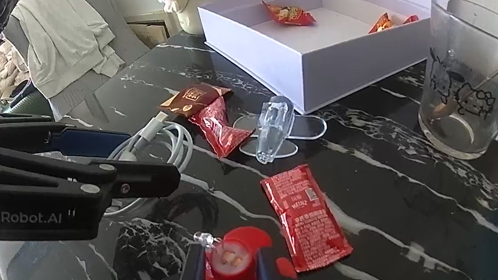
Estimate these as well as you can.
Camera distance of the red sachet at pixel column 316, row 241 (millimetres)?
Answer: 156 mm from the camera.
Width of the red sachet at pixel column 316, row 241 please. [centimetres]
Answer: I'd estimate 3.1 cm.
